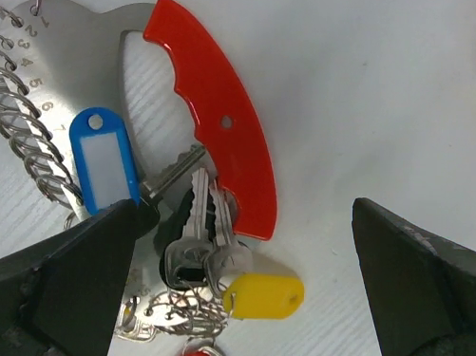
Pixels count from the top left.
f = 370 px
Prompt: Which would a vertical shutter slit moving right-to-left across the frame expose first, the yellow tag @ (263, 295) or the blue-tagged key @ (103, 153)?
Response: The yellow tag

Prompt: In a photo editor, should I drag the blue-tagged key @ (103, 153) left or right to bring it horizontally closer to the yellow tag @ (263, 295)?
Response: Right

